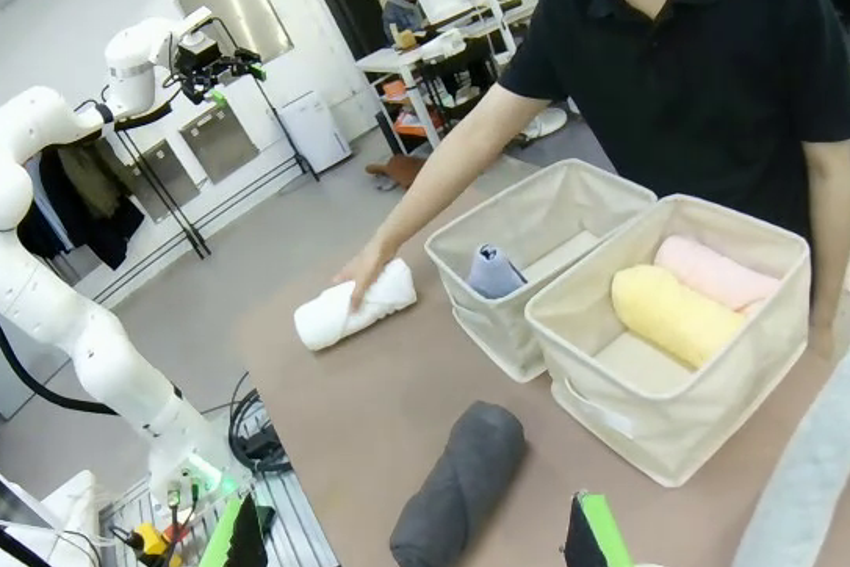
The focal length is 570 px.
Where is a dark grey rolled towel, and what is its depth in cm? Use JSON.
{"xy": [457, 487], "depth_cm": 57.8}
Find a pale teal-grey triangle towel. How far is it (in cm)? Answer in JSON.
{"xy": [808, 467], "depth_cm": 37.6}
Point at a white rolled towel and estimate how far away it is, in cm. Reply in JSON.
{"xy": [324, 321], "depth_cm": 93.6}
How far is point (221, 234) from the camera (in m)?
4.147
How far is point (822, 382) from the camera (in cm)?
53.3
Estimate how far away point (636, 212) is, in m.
0.736
